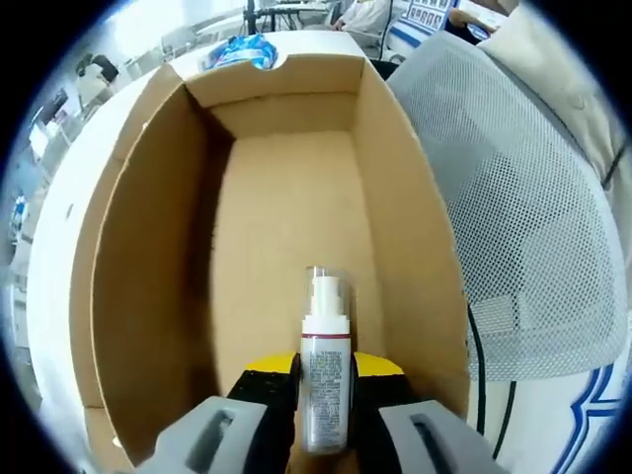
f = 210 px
Prompt: Can you tell me whether the spot at pixel 270,88 or the brown cardboard shoe box located at 148,247 is closer to the camera?
A: the spot at pixel 270,88
B: the brown cardboard shoe box located at 148,247
Response: B

Prompt: Estimate the camera's range to the small white spray bottle located at 325,395.
A: 2.0 in
B: 3.6 in
C: 1.1 in
Response: B

Prompt: Camera-wise, the spot at pixel 232,190 or the spot at pixel 334,135, which is closer?
A: the spot at pixel 334,135
B: the spot at pixel 232,190
Response: B

Prompt: distance the brown cardboard shoe box located at 148,247 and the small white spray bottle located at 325,395
A: 5.2 in
B: 10.2 in
Response: A

Prompt: Give me the range from the camera to the spot at pixel 411,153.
A: 14.8 in
B: 3.3 in
C: 7.0 in
D: 1.6 in
Response: B

